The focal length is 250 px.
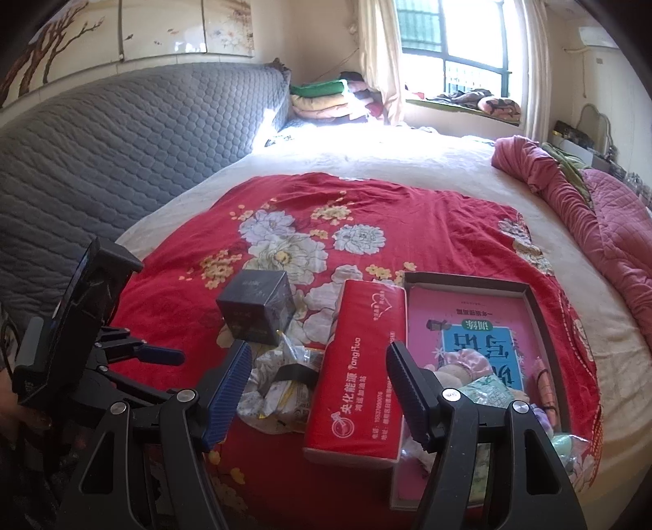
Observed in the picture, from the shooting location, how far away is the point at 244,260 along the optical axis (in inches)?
17.87

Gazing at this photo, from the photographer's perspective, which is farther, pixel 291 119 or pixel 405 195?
pixel 291 119

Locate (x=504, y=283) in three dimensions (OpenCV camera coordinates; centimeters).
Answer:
(28.8, 0.7, 32.1)

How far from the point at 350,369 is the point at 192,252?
1.426ft

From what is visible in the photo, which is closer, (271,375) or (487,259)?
(271,375)

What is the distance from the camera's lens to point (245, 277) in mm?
339

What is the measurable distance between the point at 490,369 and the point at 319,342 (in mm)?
212

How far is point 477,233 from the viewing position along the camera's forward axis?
0.443 m

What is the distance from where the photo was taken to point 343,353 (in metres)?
0.206

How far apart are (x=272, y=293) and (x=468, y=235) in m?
0.406

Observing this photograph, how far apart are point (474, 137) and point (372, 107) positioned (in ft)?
3.248

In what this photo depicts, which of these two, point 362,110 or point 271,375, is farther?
point 362,110

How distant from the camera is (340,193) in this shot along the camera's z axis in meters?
0.617

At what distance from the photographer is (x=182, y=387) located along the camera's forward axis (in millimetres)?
272

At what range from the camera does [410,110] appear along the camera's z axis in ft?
7.269

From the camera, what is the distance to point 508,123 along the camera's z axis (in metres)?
1.843

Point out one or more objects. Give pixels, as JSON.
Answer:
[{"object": "tray", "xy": [542, 322]}]

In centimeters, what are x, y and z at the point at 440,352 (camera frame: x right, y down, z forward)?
(14.9, 9.1, 28.1)
